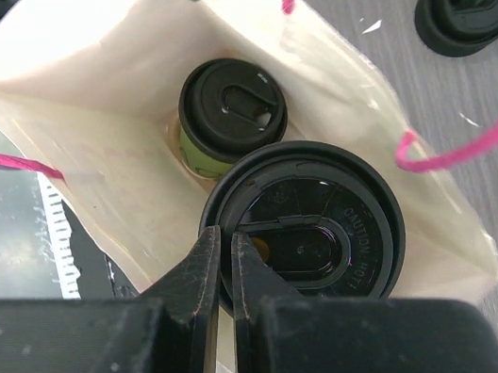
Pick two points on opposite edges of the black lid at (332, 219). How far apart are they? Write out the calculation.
True size ~ 7.3 cm
Edges: (221, 228), (400, 214)
Apparent size = sqrt((400 - 221)**2 + (228 - 214)**2) = 180 px
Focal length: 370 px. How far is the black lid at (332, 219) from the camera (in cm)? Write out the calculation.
Depth = focal length * true size / apparent size = 370 * 7.3 / 180 = 15.0 cm
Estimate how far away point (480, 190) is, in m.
0.39
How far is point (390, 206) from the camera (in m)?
0.15
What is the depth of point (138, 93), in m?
0.29
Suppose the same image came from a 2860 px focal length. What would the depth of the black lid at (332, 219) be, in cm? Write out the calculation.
Depth = focal length * true size / apparent size = 2860 * 7.3 / 180 = 116.0 cm
